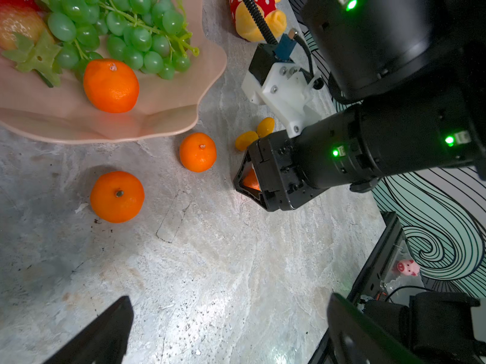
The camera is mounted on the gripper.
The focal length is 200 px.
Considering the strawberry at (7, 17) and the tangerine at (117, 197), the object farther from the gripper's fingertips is the strawberry.
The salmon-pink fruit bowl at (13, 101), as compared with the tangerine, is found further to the left in the image.
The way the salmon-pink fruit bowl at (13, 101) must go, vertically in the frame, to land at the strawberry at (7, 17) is up.
